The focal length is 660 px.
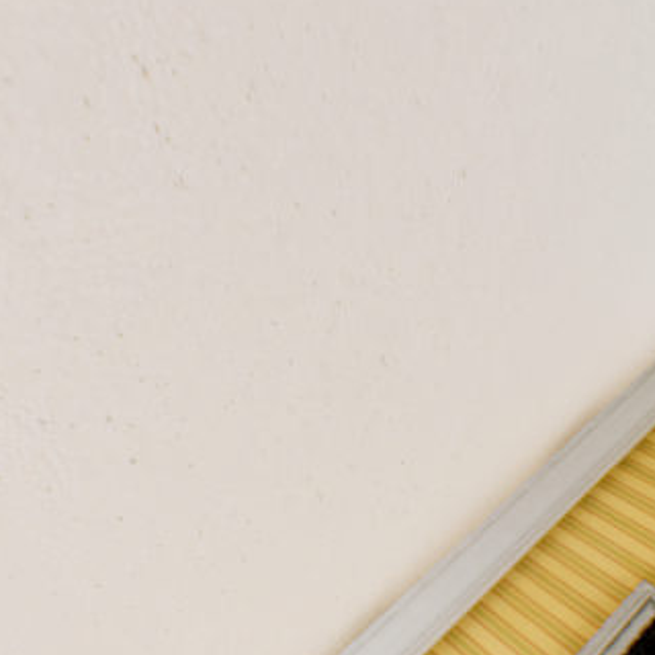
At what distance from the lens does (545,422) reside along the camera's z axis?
3111mm

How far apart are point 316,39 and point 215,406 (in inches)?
37.6

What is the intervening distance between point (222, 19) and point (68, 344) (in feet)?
2.55

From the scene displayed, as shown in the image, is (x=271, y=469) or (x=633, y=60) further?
(x=633, y=60)

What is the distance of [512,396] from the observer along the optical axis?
2.83m

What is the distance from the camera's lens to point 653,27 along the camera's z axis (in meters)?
2.51

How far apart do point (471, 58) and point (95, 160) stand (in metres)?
1.14

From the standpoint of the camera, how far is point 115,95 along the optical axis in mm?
1416

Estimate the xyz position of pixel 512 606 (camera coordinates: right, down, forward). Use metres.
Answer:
(0.84, 1.26, 2.77)

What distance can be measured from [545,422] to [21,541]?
237 cm

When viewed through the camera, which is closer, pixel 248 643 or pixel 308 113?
pixel 308 113

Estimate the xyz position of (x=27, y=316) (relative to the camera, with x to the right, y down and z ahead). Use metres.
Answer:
(-0.64, -0.01, 1.44)

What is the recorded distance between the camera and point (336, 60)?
67.4 inches

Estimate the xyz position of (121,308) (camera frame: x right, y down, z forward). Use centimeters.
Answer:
(-48, -3, 157)

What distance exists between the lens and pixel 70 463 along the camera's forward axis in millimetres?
1610

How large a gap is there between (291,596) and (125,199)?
157 centimetres

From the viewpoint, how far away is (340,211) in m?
1.88

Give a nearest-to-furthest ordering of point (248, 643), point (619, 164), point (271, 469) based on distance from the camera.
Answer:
point (271, 469) → point (248, 643) → point (619, 164)

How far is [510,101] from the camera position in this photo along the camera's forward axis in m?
2.16

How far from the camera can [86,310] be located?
152 cm

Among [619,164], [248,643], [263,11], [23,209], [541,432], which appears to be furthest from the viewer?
[541,432]

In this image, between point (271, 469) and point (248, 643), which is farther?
point (248, 643)

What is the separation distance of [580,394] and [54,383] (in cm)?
257
